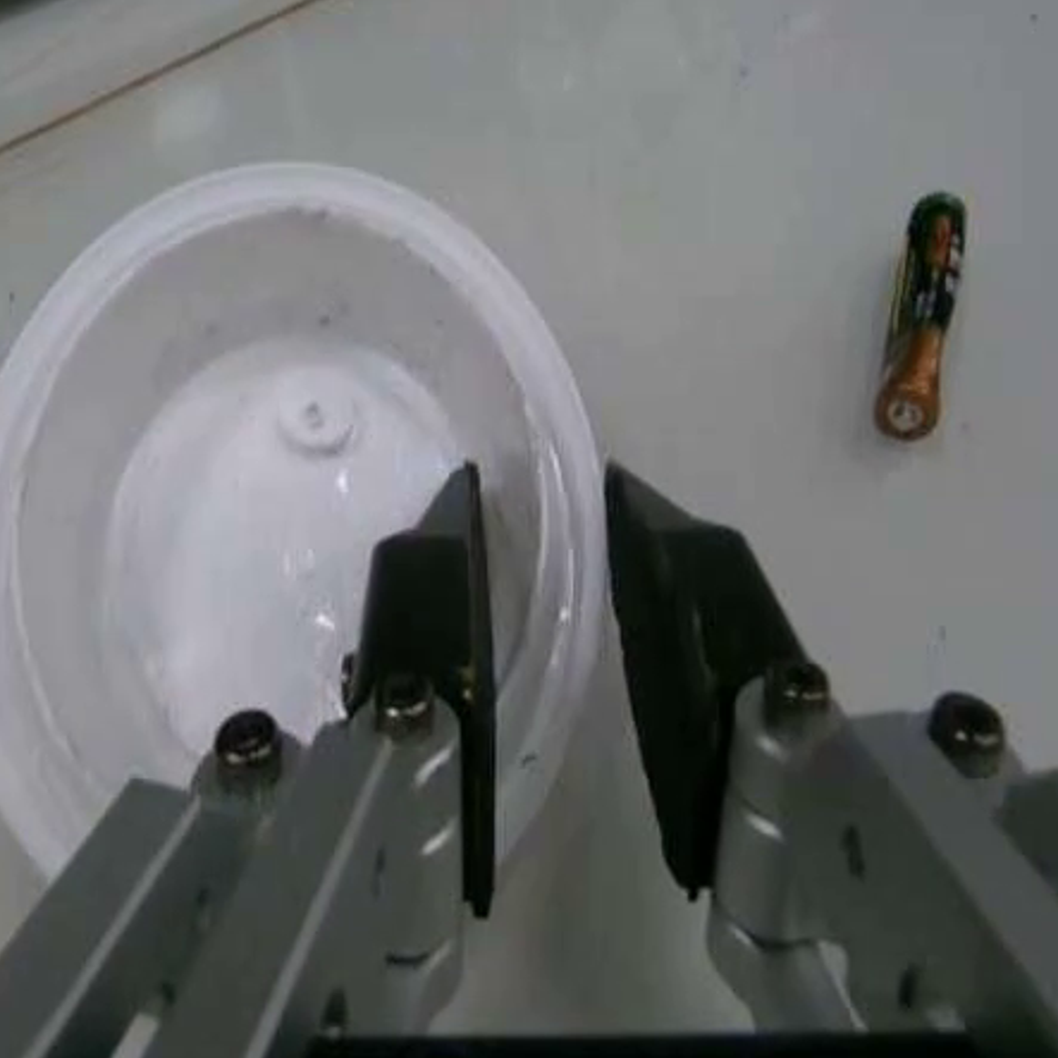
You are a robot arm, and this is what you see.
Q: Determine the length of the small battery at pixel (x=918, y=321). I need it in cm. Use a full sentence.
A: The maximum extent of the small battery at pixel (x=918, y=321) is roughly 4.1 cm.
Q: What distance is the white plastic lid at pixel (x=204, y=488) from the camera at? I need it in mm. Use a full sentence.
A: In camera coordinates, the white plastic lid at pixel (x=204, y=488) has a depth of 159 mm.
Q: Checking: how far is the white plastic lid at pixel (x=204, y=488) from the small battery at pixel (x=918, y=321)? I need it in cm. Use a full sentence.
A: The segment joining the white plastic lid at pixel (x=204, y=488) and the small battery at pixel (x=918, y=321) has a length of 13.6 cm.
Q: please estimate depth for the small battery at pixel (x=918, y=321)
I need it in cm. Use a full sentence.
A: The camera is separated from the small battery at pixel (x=918, y=321) by 13.1 cm.
